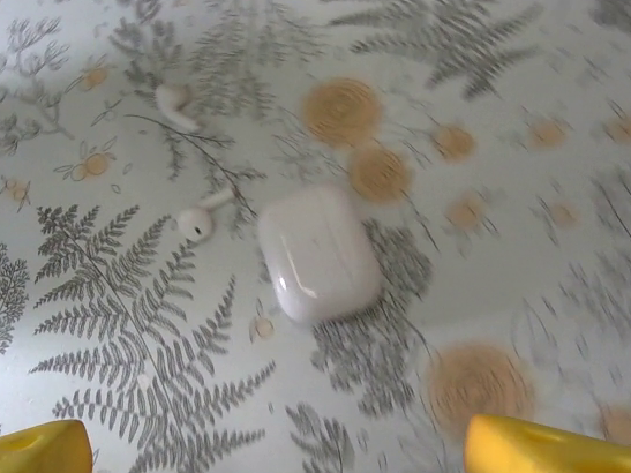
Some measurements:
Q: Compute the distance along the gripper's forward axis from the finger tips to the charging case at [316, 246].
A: 10.3 centimeters
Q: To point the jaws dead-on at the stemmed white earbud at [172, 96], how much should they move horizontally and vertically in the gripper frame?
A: 5.3 centimeters to the left, then 5.4 centimeters up
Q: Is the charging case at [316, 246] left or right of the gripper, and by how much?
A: 1.8 centimeters to the right
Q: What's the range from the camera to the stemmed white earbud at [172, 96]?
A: 23.8 centimeters
